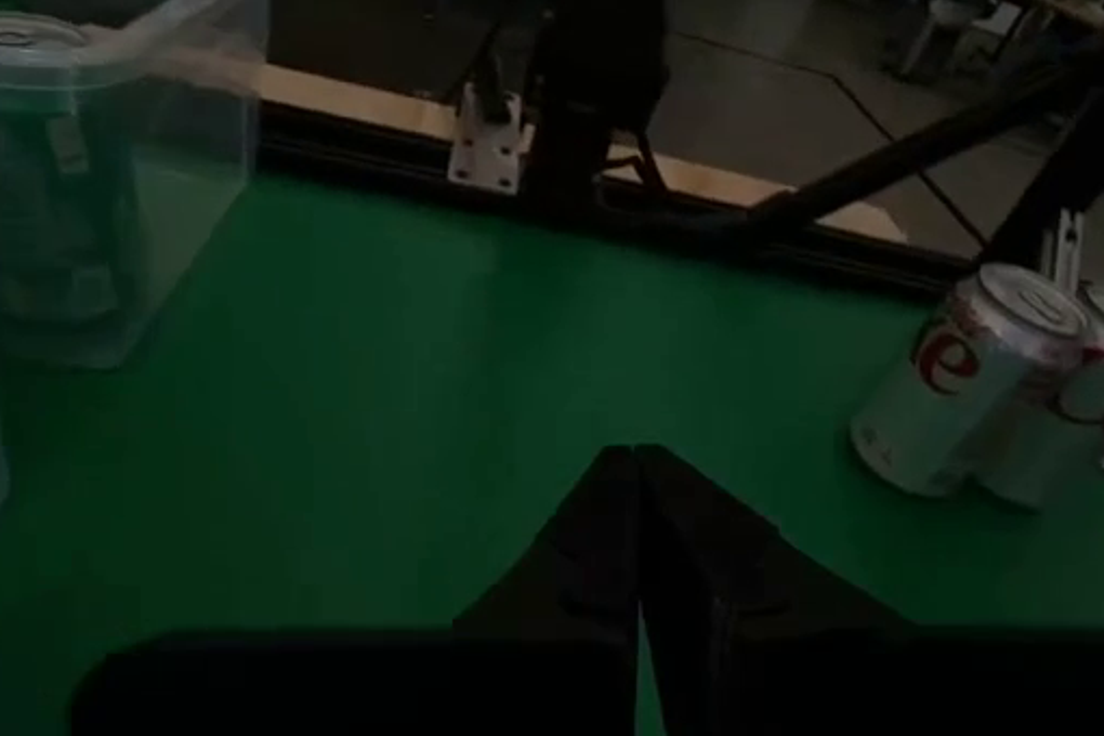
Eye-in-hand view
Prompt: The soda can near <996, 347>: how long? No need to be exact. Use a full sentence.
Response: A ruler laid along the soda can near <996, 347> would read about 0.13 m.

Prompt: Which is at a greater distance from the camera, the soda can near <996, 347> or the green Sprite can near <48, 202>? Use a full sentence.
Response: Of the soda can near <996, 347> and the green Sprite can near <48, 202>, the more distant from the viewpoint is the soda can.

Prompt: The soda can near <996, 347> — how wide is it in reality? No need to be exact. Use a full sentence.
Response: To grasp the soda can near <996, 347>, the gripper must open about 0.05 m.

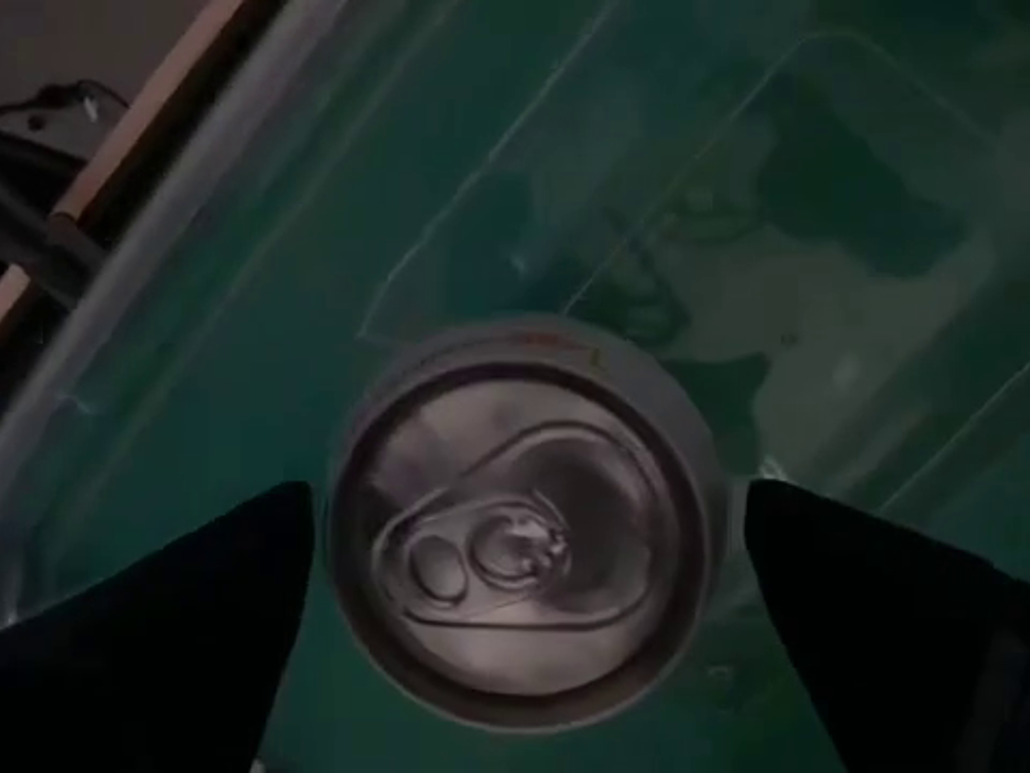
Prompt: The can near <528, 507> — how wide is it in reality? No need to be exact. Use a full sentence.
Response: To grasp the can near <528, 507>, the gripper must open about 0.06 m.

